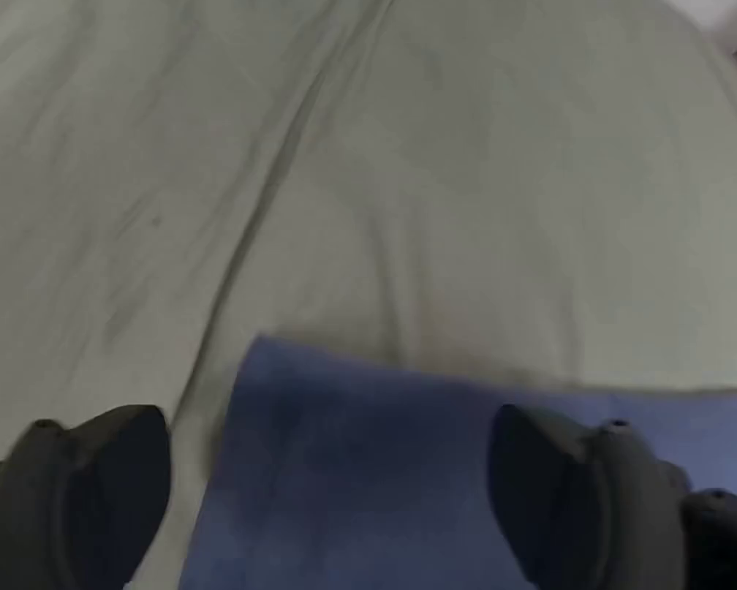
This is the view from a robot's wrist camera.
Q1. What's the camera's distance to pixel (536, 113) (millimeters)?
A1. Depth: 229 mm.

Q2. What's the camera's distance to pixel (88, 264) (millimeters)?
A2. Depth: 127 mm.

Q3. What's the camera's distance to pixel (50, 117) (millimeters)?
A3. Depth: 141 mm.

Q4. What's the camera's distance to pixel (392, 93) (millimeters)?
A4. Depth: 199 mm.

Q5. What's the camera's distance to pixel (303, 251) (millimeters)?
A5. Depth: 153 mm.

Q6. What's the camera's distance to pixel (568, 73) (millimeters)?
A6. Depth: 267 mm.

